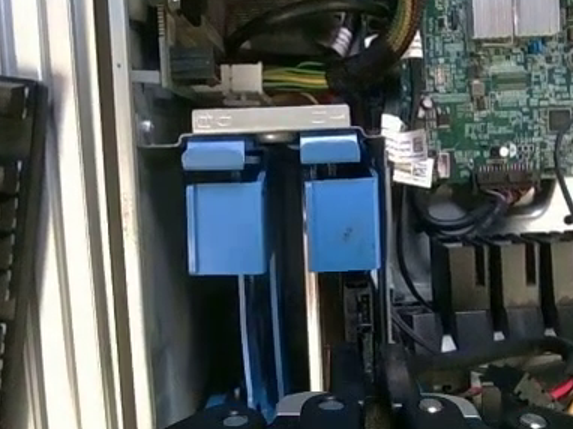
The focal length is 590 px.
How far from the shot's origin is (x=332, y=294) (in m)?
0.180

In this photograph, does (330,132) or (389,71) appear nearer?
(330,132)

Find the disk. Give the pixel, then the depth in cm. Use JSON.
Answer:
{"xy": [312, 333], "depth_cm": 18.1}

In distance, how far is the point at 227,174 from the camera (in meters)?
0.175

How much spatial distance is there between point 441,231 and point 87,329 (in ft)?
0.672

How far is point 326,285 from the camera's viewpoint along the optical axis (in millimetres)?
179

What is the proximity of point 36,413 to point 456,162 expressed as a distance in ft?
0.904

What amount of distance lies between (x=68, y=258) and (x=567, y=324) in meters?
0.259

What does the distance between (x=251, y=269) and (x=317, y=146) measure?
0.131 feet

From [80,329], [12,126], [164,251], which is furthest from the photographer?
[80,329]

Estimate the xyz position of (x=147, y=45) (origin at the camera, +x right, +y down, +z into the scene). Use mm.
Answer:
(-43, -53, 184)

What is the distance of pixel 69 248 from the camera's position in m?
0.339

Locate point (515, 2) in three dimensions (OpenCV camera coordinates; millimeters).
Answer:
(115, -106, 283)

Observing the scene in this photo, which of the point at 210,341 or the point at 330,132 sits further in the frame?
the point at 210,341

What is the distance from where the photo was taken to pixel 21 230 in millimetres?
318

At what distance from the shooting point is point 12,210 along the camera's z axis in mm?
310

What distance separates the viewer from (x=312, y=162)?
0.164 metres

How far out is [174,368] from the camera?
208mm
